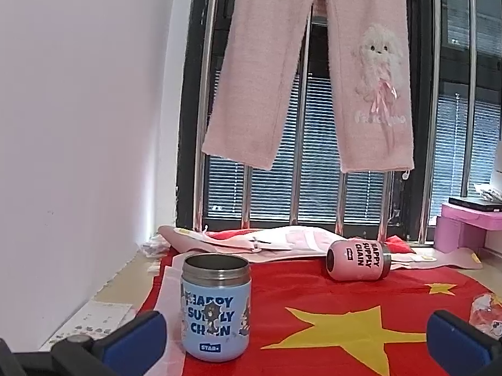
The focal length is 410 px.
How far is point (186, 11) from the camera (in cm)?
109.7
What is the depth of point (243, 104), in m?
0.981
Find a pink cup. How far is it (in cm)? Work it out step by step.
Pixel: (359, 260)
Edges: (325, 260), (390, 260)
Apparent span = 390 - 325 = 65 px
True span ≈ 13.3 cm
Depth = focal length × true span / apparent span = 410 × 13.3 / 65 = 83.9 cm
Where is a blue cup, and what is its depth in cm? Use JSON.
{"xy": [216, 308], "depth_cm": 42.9}
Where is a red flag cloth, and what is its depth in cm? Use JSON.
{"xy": [333, 374], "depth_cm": 43.5}
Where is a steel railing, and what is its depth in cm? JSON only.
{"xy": [297, 181], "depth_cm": 113.6}
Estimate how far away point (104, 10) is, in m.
0.539
